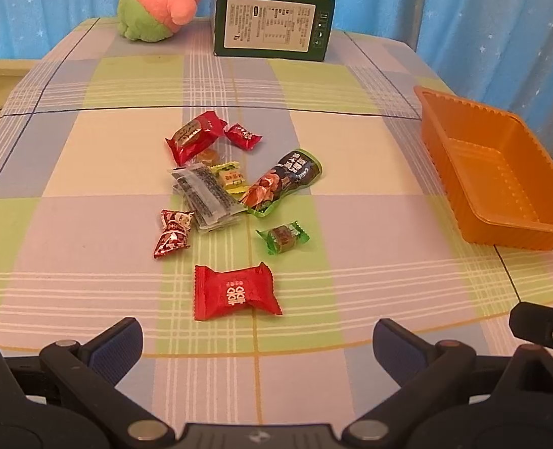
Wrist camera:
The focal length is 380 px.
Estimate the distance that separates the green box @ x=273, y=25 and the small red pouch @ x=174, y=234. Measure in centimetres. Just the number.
44.8

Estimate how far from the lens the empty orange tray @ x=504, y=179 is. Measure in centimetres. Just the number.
49.8

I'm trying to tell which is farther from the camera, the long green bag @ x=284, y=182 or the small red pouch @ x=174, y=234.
long green bag

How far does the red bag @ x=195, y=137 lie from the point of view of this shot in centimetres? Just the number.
40.0

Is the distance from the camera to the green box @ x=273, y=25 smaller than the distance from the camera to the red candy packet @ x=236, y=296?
no

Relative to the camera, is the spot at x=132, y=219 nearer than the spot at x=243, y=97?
yes

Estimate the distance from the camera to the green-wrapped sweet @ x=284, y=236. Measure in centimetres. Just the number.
34.3

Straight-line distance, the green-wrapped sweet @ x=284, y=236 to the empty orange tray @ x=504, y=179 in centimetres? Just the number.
38.3

